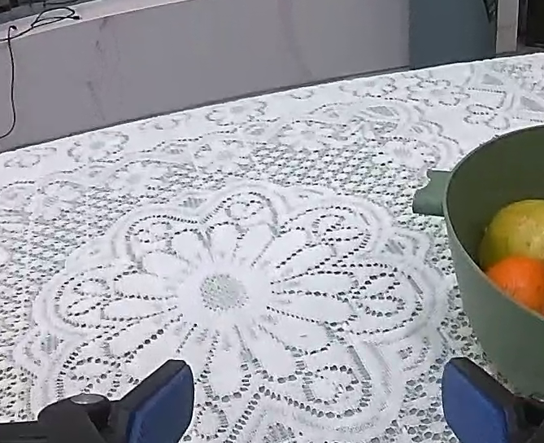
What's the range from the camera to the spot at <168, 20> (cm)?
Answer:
153.2 cm
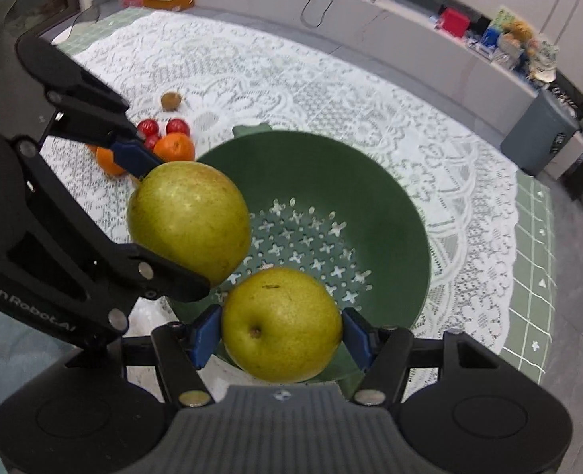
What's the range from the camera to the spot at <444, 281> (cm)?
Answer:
29.1 cm
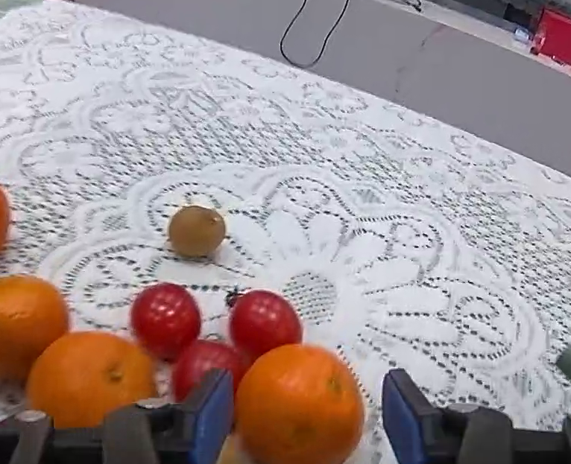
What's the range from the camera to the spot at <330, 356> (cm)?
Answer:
19.4 cm
